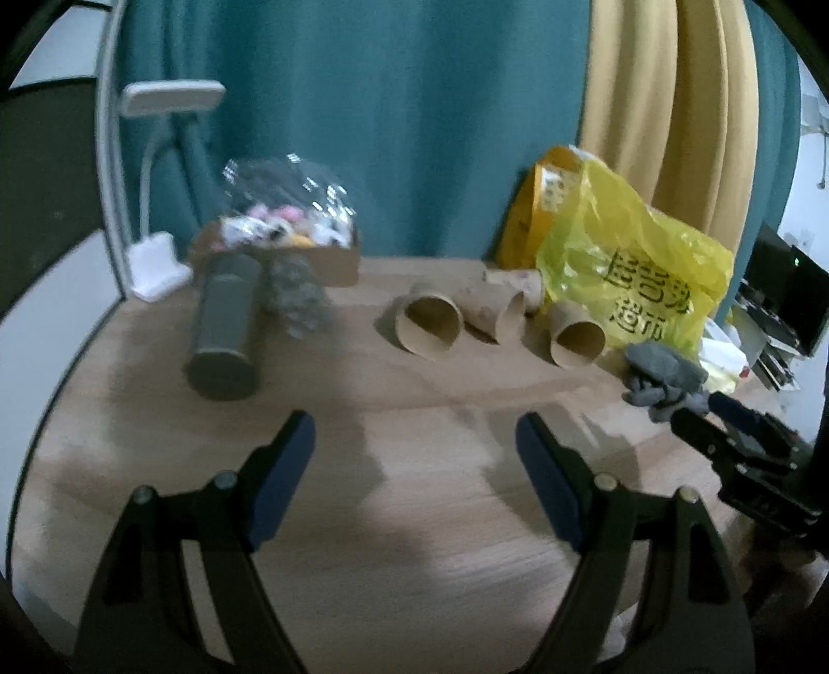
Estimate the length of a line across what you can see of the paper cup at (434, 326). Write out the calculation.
Physical span ≈ 7.5 cm
Edges: (398, 302), (455, 341)
Apparent span = √((455 - 398)² + (341 - 302)²) = 69 px
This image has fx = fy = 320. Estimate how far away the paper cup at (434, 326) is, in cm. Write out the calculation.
Distance from the camera = focal length × physical span / apparent span = 320 × 7.5 / 69 = 34.8 cm
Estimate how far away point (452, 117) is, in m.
0.424
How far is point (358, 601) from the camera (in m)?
0.142
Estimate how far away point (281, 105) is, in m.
0.351
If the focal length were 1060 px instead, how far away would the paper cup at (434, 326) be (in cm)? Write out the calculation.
Distance from the camera = focal length × physical span / apparent span = 1060 × 7.5 / 69 = 115.2 cm
